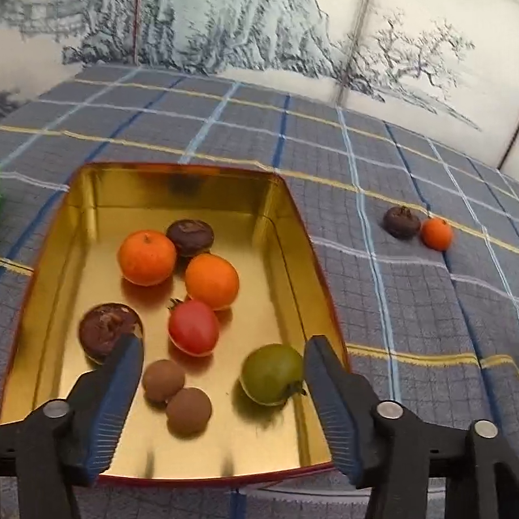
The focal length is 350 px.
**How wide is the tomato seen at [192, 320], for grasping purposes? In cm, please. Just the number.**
3.1

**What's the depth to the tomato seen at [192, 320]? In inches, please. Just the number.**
8.0

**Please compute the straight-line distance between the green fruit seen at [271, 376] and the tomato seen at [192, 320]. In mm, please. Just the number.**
57

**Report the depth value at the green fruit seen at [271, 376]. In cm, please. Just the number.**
18.1

